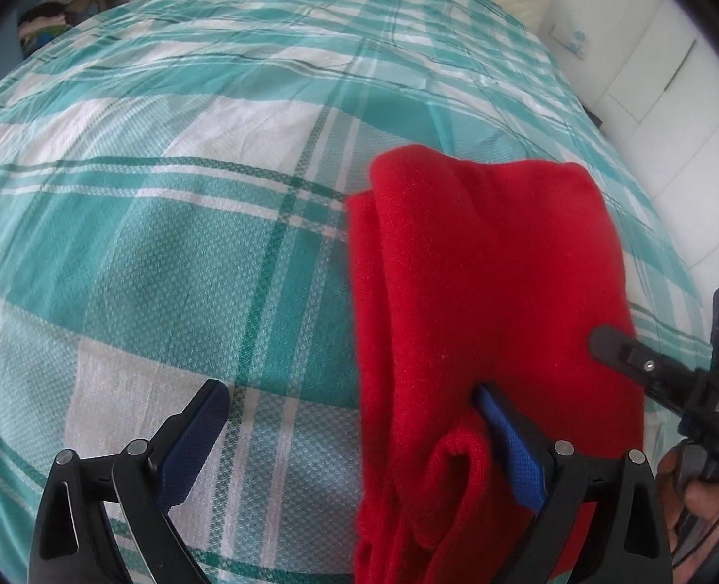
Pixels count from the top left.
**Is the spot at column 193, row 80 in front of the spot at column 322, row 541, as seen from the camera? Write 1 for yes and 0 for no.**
0

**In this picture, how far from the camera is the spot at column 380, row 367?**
101 millimetres

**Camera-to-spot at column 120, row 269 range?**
97 millimetres

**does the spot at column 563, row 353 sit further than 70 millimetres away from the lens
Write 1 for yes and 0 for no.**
1

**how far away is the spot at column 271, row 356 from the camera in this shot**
107 millimetres

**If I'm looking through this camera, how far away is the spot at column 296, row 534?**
82 millimetres

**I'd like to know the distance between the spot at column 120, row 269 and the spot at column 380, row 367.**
114 millimetres

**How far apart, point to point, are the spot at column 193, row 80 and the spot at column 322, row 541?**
299 millimetres

